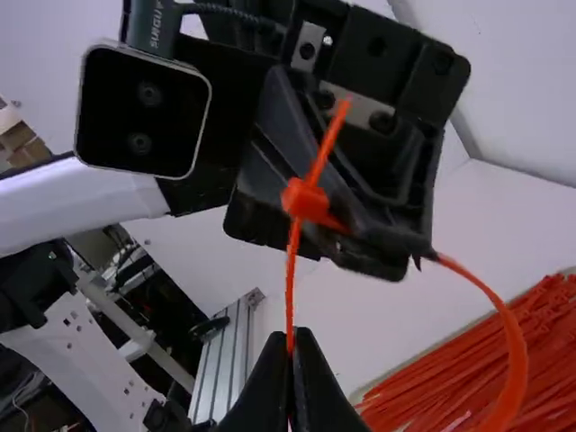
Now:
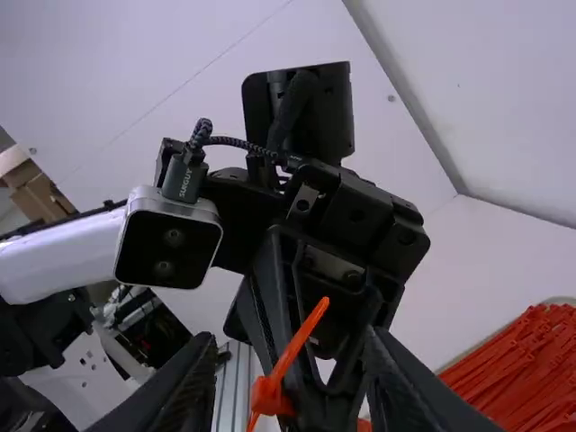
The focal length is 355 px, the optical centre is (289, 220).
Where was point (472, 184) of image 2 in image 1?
[487, 148]
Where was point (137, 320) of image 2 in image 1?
[138, 284]
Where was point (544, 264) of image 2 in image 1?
[563, 231]
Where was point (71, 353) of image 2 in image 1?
[54, 313]
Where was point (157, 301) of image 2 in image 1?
[157, 266]
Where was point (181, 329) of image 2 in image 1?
[181, 294]
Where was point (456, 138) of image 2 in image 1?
[473, 96]
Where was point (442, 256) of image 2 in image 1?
[451, 223]
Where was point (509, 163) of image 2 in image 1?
[531, 123]
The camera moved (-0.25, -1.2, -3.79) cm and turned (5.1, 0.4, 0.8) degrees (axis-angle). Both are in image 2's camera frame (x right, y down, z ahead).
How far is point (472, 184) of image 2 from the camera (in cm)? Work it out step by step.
Match in image 1: (487, 148)
Lens distortion: small
With the camera's turn undone = (487, 148) rotated by (-5.1, -0.4, -0.8) degrees = (480, 178)
Disparity in x = 480 − 472 = 8 px, too small to triangulate
Estimated depth ≈ 85.8 cm
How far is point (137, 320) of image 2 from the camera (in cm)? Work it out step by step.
Match in image 1: (138, 284)
Lens distortion: small
With the camera's turn undone = (138, 284) rotated by (-5.1, -0.4, -0.8) degrees = (133, 320)
Disparity in x = 133 − 137 = -4 px, too small to triangulate
Estimated depth ≈ 176.1 cm
